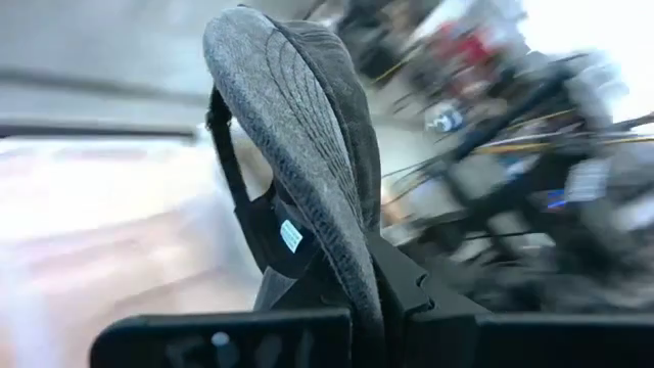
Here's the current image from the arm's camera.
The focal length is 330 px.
Query: Between the spot at (471, 322) and the spot at (230, 278), how much farther out is the latter in centimeters?
Result: From the viewpoint, the spot at (230, 278) is farther than the spot at (471, 322) by approximately 43.0 centimeters.
Query: For this image, determine the depth of the spot at (180, 236). Give it in centimeters.
Result: As far as I can tell, the spot at (180, 236) is 46.3 centimeters from the camera.
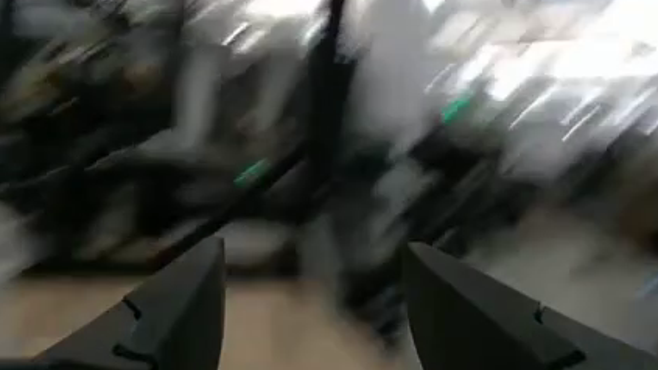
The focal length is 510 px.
Query: Between the spot at (199, 291) and the spot at (420, 293), how much farther out is the latter in centimeters?
Result: From the viewpoint, the spot at (420, 293) is farther than the spot at (199, 291) by approximately 2.0 centimeters.
Query: For this image, determine the depth of the spot at (203, 311). Give it in centimeters.
Result: As far as I can tell, the spot at (203, 311) is 7.9 centimeters from the camera.
